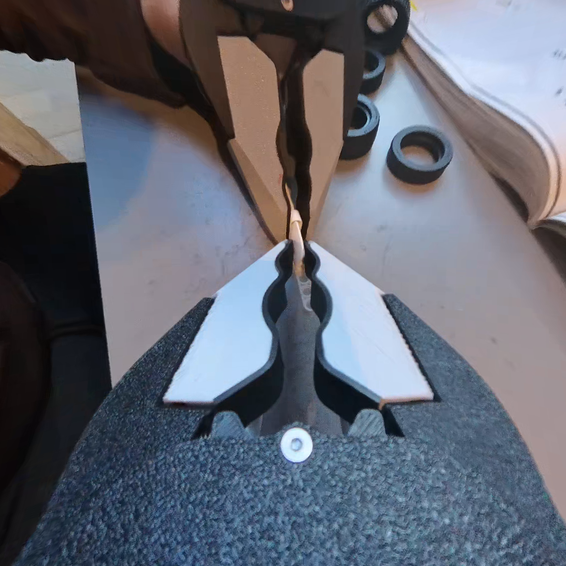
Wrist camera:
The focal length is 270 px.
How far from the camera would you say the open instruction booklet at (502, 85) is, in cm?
The open instruction booklet at (502, 85) sits about 17.6 cm away.

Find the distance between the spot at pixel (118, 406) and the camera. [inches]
The depth is 2.6 in.

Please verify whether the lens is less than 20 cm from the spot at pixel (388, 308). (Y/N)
Y

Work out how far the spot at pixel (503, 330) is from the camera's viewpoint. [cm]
Maybe 15.4 cm.

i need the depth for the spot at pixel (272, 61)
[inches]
5.3 in, roughly.

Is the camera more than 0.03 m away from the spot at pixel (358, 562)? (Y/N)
Y

